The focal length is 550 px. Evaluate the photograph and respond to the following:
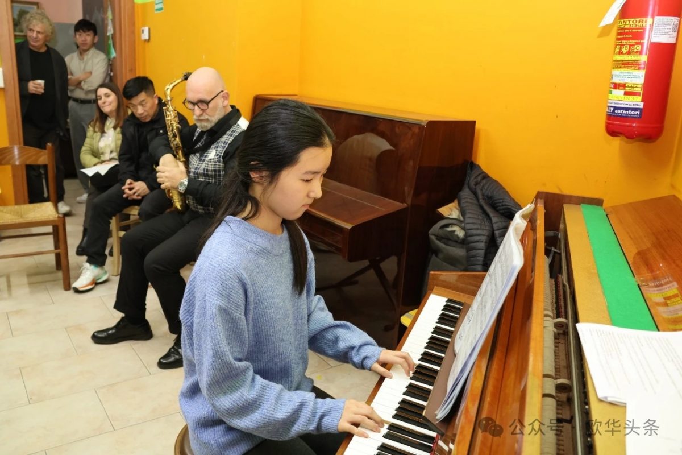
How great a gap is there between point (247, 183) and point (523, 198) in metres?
1.62

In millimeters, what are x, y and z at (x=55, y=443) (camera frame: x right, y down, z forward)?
(-1030, 782, 1979)

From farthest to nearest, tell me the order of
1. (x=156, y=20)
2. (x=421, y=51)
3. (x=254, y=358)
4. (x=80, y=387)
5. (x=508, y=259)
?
(x=156, y=20) → (x=421, y=51) → (x=80, y=387) → (x=254, y=358) → (x=508, y=259)

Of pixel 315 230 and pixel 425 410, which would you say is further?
pixel 315 230

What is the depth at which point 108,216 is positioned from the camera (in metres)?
3.33

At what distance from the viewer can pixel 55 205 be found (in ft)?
11.1

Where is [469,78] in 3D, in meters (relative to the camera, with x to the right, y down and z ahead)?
(0.61, -0.70, 2.59)

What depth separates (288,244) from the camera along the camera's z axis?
1.29m

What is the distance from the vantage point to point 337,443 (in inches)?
51.6

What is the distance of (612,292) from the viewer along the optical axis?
1.04 m

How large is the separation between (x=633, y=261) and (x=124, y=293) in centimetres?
230

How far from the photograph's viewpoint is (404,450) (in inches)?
41.1

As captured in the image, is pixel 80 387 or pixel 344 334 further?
pixel 80 387

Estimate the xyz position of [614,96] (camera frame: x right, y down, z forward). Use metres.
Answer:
(0.91, -0.43, 1.83)

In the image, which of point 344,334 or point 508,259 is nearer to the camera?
point 508,259

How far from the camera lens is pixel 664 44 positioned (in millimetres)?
1698

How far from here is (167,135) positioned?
2.94m

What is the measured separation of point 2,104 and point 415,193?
3.40 meters

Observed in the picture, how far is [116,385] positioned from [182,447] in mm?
1271

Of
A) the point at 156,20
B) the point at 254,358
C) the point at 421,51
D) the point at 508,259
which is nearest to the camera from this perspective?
the point at 508,259

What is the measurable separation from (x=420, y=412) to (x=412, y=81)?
80.8 inches

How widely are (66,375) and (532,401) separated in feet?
7.51

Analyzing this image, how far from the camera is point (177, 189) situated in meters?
2.57
